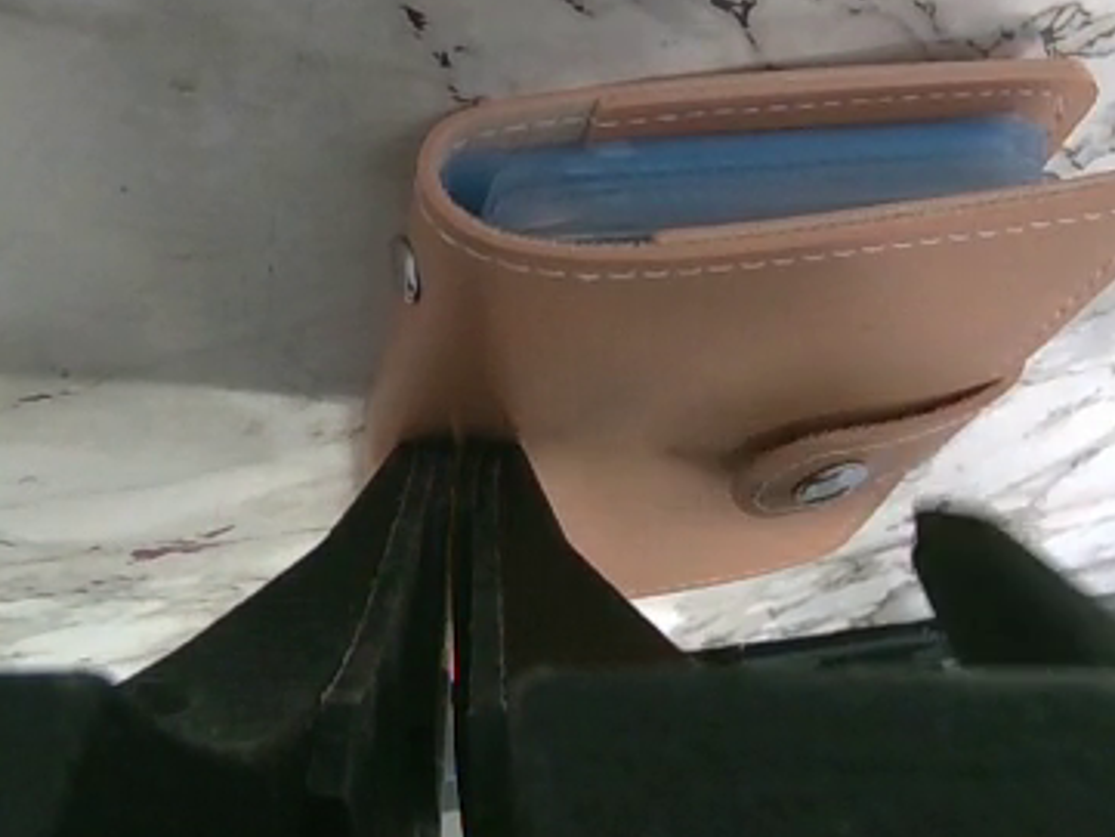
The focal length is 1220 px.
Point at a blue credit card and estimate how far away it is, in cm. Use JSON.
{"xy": [610, 189], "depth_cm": 11.5}
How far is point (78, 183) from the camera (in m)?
0.101
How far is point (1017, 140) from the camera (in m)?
0.130
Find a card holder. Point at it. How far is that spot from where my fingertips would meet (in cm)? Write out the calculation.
Where the fingertips would meet: pixel (458, 465), depth ≈ 14.9 cm
Card holder: pixel (721, 390), depth ≈ 13.3 cm
Forward = object depth − fingertip depth = 13.3 − 14.9 = -1.6 cm
Right of the fingertips ≈ 2.9 cm
Down from the fingertips ≈ -1.0 cm
Straight-line distance = √(forward² + right² + down²) = √((-1.6)² + 2.9² + (-1.0)²) = 3.5 cm
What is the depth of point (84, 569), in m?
0.167
